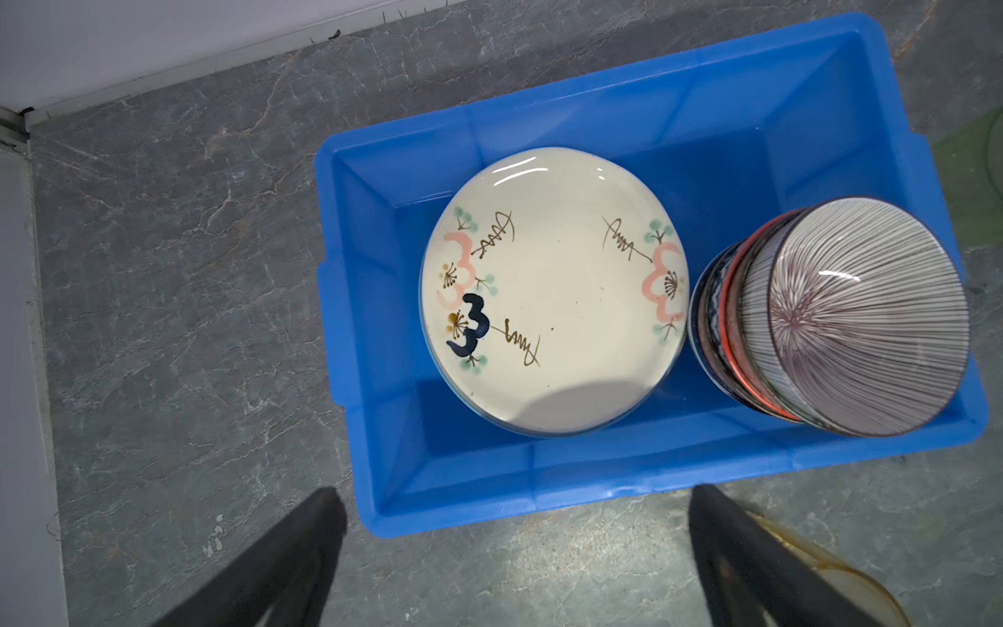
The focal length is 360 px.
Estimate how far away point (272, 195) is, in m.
0.35
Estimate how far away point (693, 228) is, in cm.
30.5
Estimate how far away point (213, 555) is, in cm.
32.5
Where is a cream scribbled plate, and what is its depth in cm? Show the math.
Location: (555, 277)
Edge pixels: (554, 148), (554, 434)
Apparent size = 434 − 148 = 286 px
True size ≈ 20.1 cm
Distance from the camera = focal length × true size ÷ apparent size = 360 × 20.1 ÷ 286 = 25.3 cm
